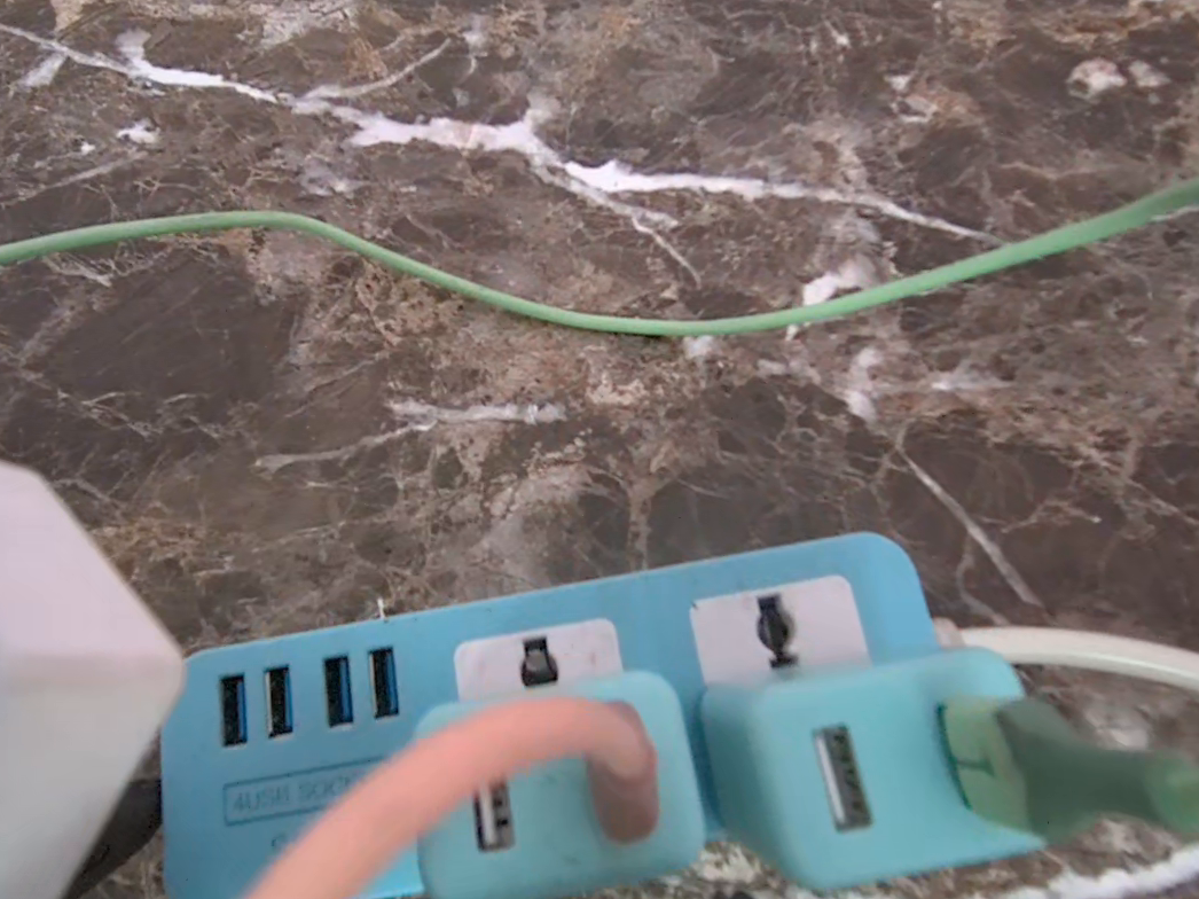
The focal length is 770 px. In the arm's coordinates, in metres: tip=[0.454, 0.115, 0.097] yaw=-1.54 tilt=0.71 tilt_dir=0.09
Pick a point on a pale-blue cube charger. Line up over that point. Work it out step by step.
Pale-blue cube charger: at (554, 796)
Going straight down, the gripper lands at: (521, 827)
Offset right in the picture ≈ 0.005 m
Offset up in the picture ≈ 0.004 m
Picture right, in the arm's axes = (cos(yaw), sin(yaw)) = (cos(-1.54), sin(-1.54)) = (0.031, -1.000)
Picture up, in the arm's axes = (-sin(yaw), cos(yaw)) = (1.000, 0.031)
Move = offset right × picture right + offset up × picture up = 0.005 × (0.031, -1.000) + 0.004 × (1.000, 0.031) = (0.004, -0.005) m
Goal = tip + move = (0.454, 0.115) + (0.004, -0.005) = (0.458, 0.110) m
Length of the move = √(0.004² + (-0.005)²) = 0.006 m
Lined up to begin with (within 0.02 m)? 0.006 < 0.02, so yes
